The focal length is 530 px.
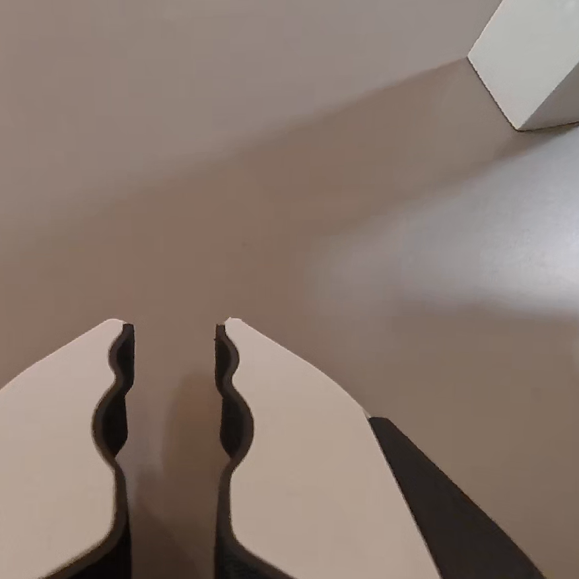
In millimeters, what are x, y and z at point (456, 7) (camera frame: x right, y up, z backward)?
(78, 138, -317)

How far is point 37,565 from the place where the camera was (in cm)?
5.9

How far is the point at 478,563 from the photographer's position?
0.071 m

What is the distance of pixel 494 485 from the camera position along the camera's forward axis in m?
0.185

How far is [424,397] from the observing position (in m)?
0.194

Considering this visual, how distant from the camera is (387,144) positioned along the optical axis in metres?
0.253

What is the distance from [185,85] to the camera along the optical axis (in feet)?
0.776

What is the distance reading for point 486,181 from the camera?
25.8 cm

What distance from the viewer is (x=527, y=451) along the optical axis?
196mm

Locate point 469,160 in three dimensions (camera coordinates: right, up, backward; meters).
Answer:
(0.073, 0.052, -0.262)

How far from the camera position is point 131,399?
161mm

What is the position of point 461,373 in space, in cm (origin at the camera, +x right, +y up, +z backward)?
(5.9, -3.2, -20.4)
